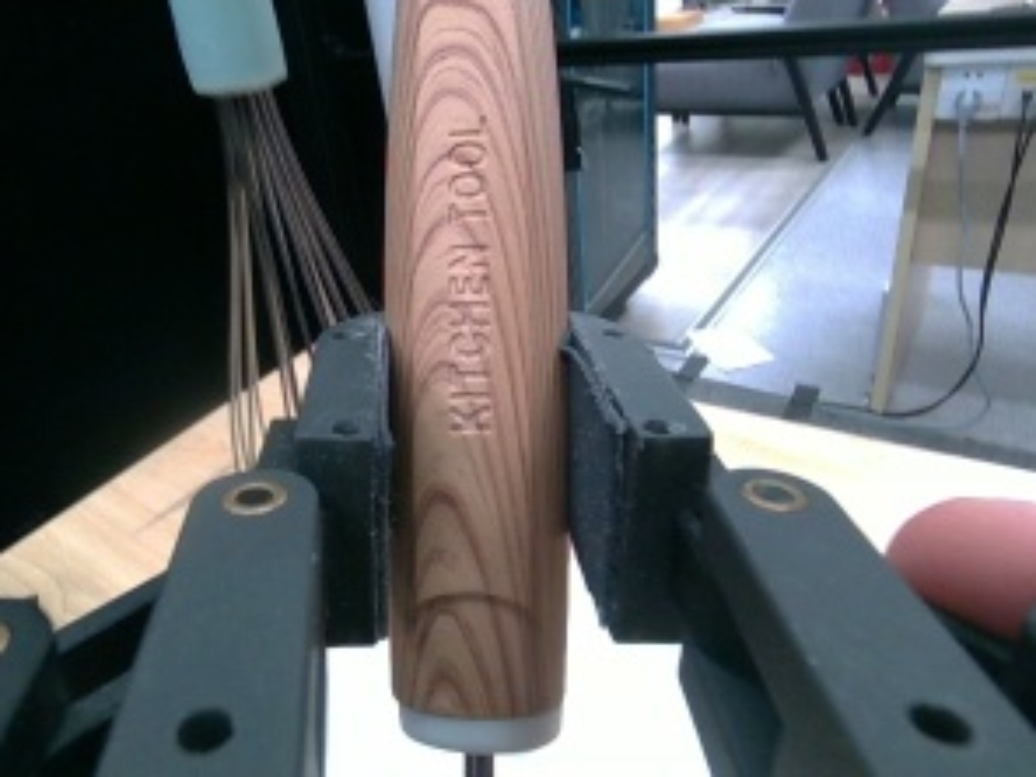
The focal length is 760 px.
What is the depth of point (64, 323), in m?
1.167
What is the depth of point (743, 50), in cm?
100.8
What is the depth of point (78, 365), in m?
1.197
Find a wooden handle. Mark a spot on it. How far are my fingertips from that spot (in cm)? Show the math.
Where the fingertips would meet: at (488, 401), depth: about 11.2 cm
Wooden handle: at (474, 232), depth: about 9.6 cm
Ahead = object depth - fingertip depth = 9.6 - 11.2 = -1.6 cm
Right of the fingertips: about -0.3 cm
Down from the fingertips: about -2.2 cm
Distance = sqrt(ahead^2 + right^2 + down^2) = sqrt((-1.6)^2 + (-0.3)^2 + (-2.2)^2) = 2.7 cm
